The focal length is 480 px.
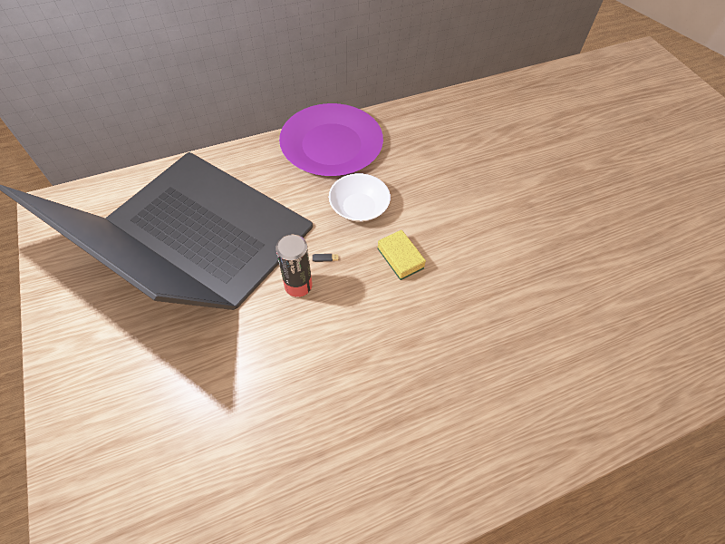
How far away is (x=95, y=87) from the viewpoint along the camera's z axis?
113.0 centimetres

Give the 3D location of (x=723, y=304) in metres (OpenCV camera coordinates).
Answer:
(0.694, 0.062, 0.920)

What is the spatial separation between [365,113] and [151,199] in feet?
1.73

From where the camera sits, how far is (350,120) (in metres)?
1.16

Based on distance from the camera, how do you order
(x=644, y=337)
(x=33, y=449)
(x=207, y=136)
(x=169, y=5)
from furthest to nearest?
(x=207, y=136) > (x=169, y=5) > (x=644, y=337) > (x=33, y=449)

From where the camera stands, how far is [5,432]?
159.7cm

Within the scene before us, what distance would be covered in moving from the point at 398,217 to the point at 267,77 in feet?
1.92

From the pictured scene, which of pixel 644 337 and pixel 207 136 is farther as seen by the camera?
pixel 207 136

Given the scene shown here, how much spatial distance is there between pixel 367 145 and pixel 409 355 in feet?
1.71

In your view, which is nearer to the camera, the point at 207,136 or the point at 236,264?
the point at 236,264

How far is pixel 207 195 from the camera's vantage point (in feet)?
3.34

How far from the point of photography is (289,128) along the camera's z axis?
112.7cm

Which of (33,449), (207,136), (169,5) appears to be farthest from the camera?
(207,136)

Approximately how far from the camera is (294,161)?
1.07 metres

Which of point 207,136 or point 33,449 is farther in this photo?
point 207,136

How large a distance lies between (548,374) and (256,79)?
1017 millimetres

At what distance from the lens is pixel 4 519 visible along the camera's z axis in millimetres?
1463

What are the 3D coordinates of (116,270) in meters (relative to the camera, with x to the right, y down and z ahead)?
(-0.355, -0.002, 0.692)

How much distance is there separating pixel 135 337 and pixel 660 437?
2.978 feet

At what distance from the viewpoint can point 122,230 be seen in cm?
95.9

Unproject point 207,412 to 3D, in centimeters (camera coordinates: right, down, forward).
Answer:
(-25.6, 23.0, 78.8)

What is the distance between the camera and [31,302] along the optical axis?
88.7cm

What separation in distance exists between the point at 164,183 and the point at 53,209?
260 mm
